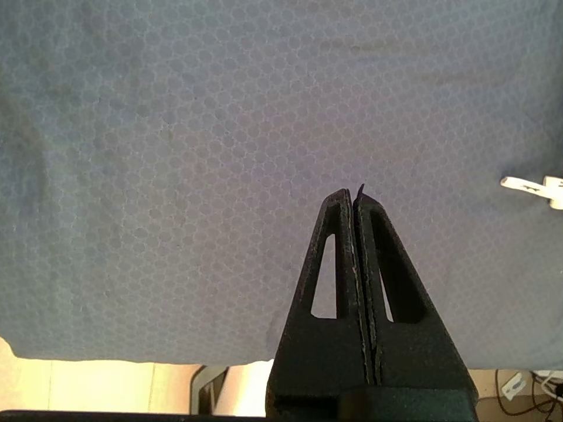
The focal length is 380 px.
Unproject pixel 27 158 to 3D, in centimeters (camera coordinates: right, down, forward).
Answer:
(-13.1, -2.7, 21.0)

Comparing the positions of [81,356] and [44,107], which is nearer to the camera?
[44,107]

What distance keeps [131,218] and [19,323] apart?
10.3 cm

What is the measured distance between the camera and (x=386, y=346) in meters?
0.07

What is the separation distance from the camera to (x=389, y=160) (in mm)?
250

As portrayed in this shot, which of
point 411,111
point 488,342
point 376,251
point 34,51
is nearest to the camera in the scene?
point 376,251

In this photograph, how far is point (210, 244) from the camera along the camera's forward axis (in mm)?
238

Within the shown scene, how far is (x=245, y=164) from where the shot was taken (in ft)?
0.75

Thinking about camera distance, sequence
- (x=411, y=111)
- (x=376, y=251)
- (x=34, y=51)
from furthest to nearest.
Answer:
(x=411, y=111)
(x=34, y=51)
(x=376, y=251)

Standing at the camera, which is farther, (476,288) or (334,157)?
(476,288)

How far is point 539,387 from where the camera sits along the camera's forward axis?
3.762 feet

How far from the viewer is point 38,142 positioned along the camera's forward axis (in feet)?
0.68

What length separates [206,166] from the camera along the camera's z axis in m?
0.22

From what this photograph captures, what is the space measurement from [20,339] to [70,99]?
0.518ft

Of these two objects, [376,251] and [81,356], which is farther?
[81,356]

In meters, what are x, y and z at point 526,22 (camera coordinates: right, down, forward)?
(0.170, -0.132, 0.249)

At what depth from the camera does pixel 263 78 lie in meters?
0.22

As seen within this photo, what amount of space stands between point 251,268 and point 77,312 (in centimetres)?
11.0

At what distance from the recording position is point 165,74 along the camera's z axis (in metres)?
0.21

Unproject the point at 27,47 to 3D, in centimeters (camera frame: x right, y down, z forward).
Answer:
(-12.3, -8.0, 19.8)

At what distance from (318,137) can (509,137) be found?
5.97 inches

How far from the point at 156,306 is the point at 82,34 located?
15.8 centimetres

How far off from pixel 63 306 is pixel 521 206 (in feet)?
1.09
